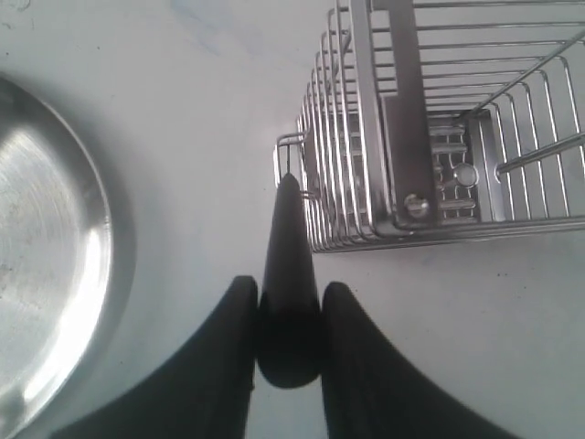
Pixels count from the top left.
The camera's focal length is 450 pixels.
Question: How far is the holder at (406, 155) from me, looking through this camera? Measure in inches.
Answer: about 5.1 inches

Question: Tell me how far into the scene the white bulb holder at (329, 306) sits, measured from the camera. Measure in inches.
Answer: not in this picture

